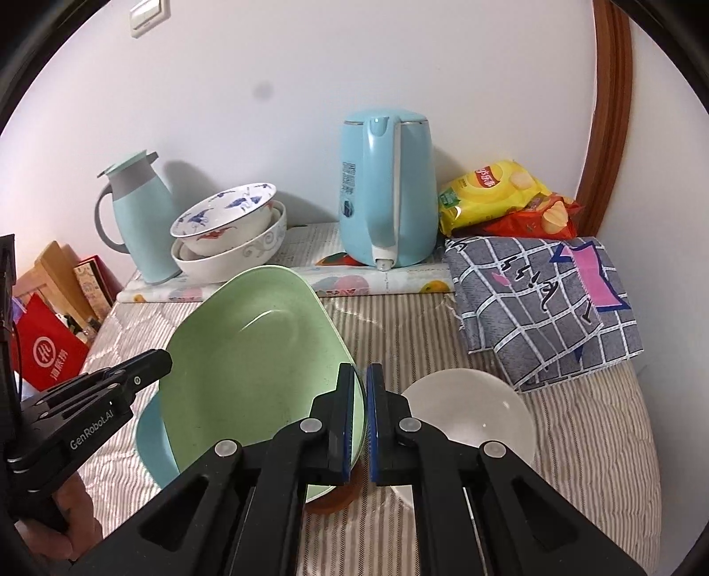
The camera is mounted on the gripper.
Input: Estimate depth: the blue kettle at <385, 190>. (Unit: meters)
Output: approximately 0.244 m
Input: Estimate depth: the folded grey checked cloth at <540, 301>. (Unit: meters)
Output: approximately 0.270 m
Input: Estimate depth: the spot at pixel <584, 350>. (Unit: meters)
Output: approximately 0.248 m
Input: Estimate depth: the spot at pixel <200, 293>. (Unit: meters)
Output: approximately 0.360 m
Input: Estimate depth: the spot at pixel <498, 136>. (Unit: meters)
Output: approximately 0.359 m
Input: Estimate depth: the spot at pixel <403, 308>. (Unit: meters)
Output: approximately 0.336 m
